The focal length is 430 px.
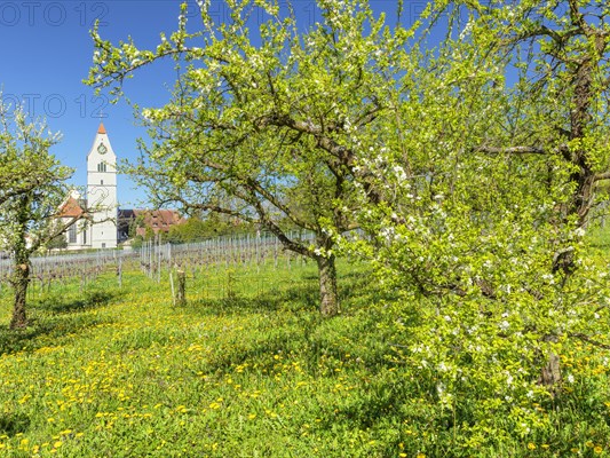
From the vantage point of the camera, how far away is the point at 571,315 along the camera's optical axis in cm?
370

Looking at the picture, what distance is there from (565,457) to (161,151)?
19.3 ft

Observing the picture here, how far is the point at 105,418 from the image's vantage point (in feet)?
20.1

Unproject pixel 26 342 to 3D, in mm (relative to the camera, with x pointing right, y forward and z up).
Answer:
(-7810, 11798, -3197)

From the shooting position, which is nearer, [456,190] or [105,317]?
[456,190]

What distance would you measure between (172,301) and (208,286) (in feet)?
15.3

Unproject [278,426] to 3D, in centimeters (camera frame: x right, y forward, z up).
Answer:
(-34, 550, -254)

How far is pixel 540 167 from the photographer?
19.2ft

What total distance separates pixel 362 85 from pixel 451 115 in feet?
5.73

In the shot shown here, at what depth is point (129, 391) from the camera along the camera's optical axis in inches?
279

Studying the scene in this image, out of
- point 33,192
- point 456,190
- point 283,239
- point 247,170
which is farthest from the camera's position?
point 33,192

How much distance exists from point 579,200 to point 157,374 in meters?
7.27

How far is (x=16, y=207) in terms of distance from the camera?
45.0 feet

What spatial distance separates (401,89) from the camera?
638cm

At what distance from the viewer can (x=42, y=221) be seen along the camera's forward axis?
1758 cm

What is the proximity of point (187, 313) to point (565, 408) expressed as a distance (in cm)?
1150

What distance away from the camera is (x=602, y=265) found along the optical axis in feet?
13.1

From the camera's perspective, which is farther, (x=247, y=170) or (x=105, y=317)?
(x=105, y=317)

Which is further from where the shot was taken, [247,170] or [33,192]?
[33,192]

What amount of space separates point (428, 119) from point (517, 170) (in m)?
2.22

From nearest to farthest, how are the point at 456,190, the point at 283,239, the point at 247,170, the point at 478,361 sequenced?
the point at 478,361 → the point at 456,190 → the point at 247,170 → the point at 283,239

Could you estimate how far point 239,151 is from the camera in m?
10.6

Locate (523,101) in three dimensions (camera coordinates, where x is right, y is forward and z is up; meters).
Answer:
(2.94, 5.85, 1.72)
